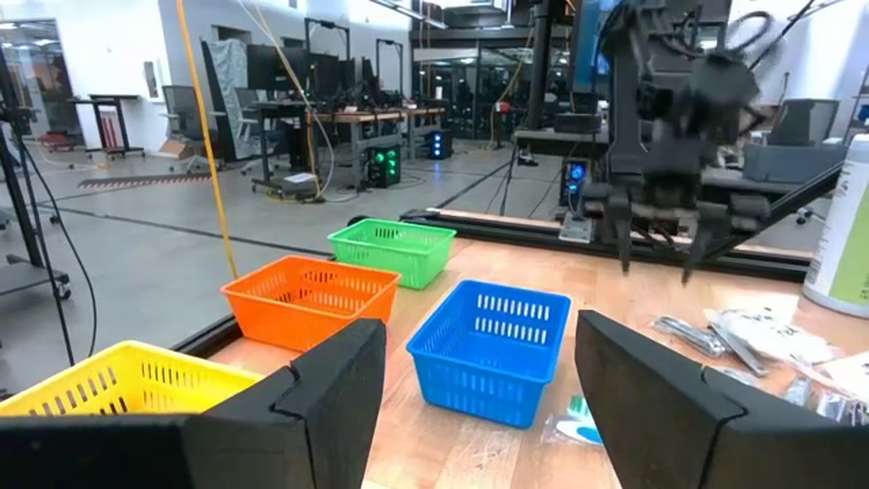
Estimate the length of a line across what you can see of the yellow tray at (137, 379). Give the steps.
Real span ~ 13.9 cm
Opposite edges: (46, 379), (259, 375)
Apparent span = sqrt((259 - 46)**2 + (379 - 375)**2) = 213 px
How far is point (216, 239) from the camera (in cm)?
322.9
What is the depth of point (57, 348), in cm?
189.0
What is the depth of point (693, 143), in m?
0.434
